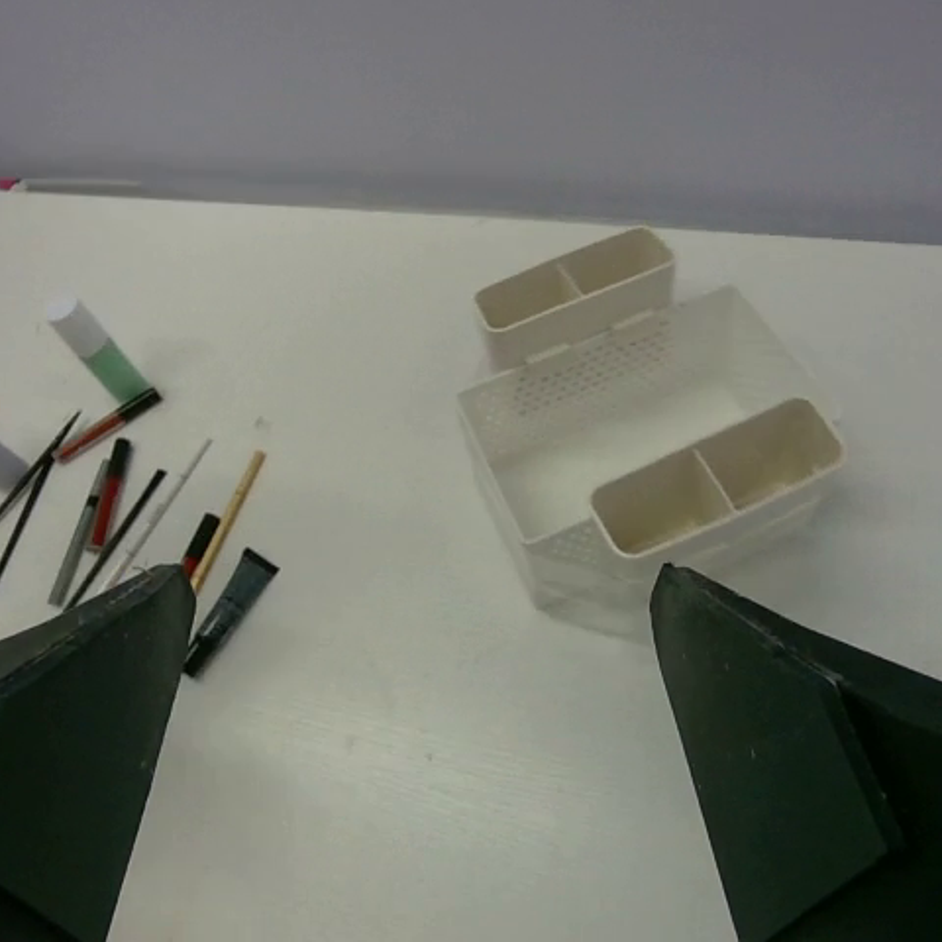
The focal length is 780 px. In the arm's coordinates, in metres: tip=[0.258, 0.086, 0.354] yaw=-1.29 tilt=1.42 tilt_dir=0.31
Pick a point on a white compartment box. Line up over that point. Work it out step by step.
White compartment box: pixel (562, 303)
Spot straight below the gripper: (535, 827)
Error right in the image ≈ 0.045 m
Error up in the image ≈ 0.301 m
Image right, in the arm's axes = (cos(yaw), sin(yaw)) = (cos(-1.29), sin(-1.29)) = (0.277, -0.961)
Image up, in the arm's axes = (-sin(yaw), cos(yaw)) = (0.961, 0.277)
Move = error right × image right + error up × image up = 0.045 × (0.277, -0.961) + 0.301 × (0.961, 0.277) = (0.302, 0.040) m
New position = tip + move = (0.258, 0.086) + (0.302, 0.040) = (0.560, 0.126) m
Distance to move = √(0.302² + 0.040²) = 0.305 m
Lined up to begin with (within 0.02 m)? 0.305 ≥ 0.02, so no
